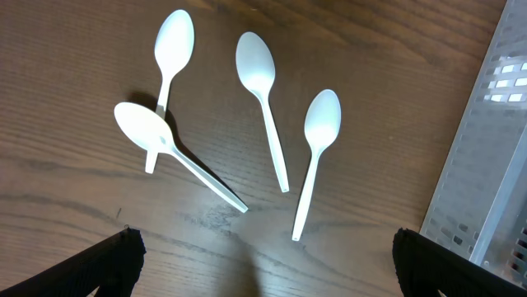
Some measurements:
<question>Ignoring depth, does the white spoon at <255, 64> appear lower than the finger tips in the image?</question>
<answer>no</answer>
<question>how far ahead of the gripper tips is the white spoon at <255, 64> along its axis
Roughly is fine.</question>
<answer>0.20 metres</answer>
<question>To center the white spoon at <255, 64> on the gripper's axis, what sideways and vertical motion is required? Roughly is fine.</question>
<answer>left: 0.01 metres, up: 0.03 metres</answer>
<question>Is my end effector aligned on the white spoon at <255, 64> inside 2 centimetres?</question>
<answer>no</answer>
